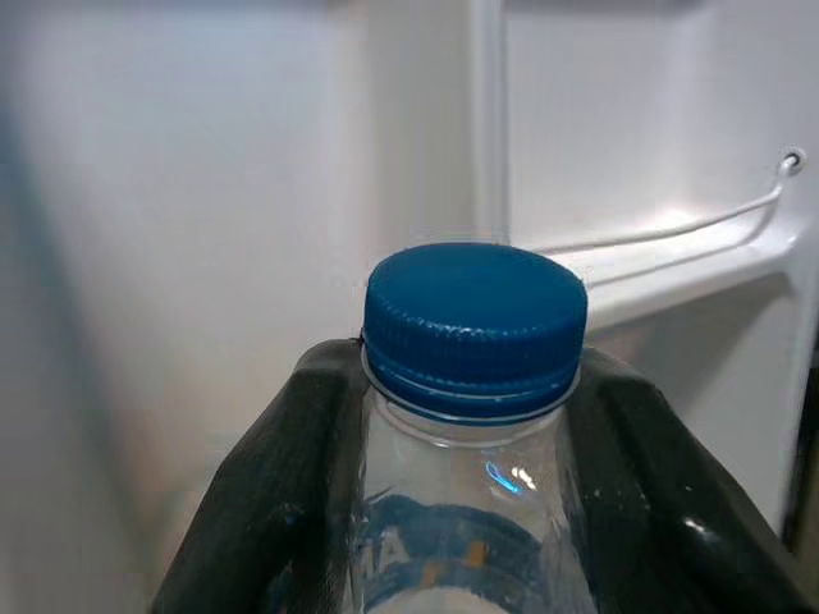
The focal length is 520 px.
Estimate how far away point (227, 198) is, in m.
0.174
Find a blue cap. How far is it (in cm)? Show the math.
Pixel: (476, 325)
Edge pixels: (364, 319), (581, 346)
Size in the image = √((581 - 364)² + (346 - 319)²) = 219 px
Physical size ≈ 2.8 cm
Distance = focal length · physical size / size in the image = 520 · 2.8 / 219 = 6.6 cm
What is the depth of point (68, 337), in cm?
15.6
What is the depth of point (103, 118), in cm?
15.2
